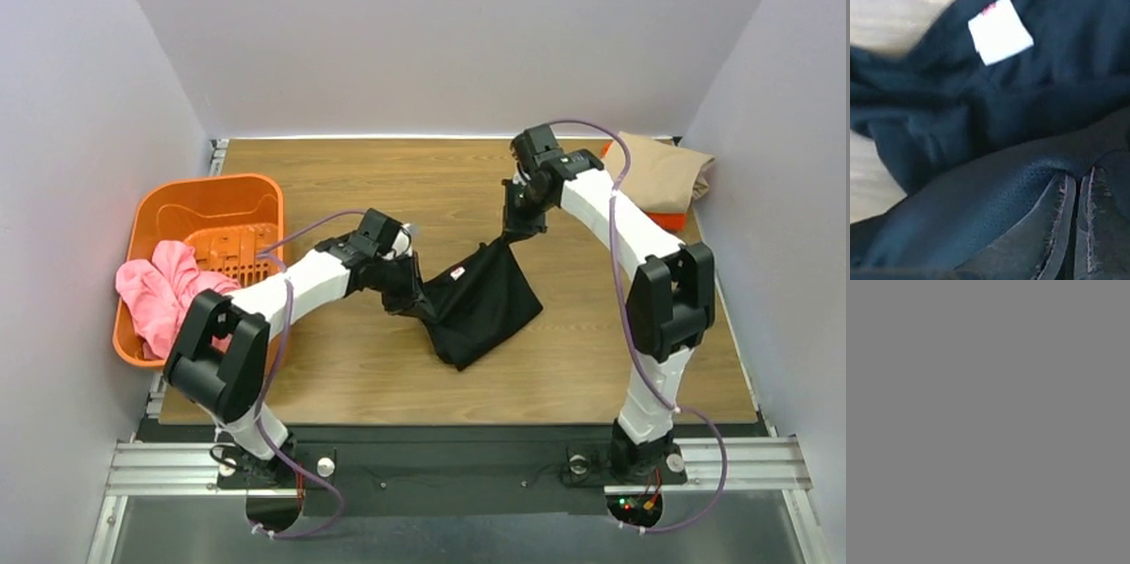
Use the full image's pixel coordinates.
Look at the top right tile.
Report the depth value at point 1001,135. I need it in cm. ~29.6 centimeters
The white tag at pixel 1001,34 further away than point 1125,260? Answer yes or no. yes
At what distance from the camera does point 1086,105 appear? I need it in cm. ~26.4 centimeters
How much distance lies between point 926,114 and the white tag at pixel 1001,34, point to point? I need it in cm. ~6.9 centimeters
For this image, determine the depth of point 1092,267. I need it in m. ~0.077 meters
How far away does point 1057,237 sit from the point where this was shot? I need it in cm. ~9.3 centimeters
